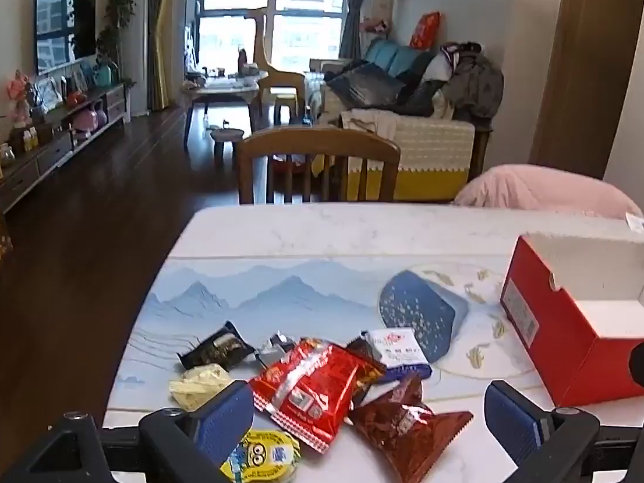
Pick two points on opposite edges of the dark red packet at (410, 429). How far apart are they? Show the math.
Physical size ~ 7.7 cm
Endpoints: (374, 399), (441, 454)
Apparent size = sqrt((441 - 374)**2 + (454 - 399)**2) = 87 px
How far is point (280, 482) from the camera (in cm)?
33.9
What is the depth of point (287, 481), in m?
0.343
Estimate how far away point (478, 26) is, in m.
2.299
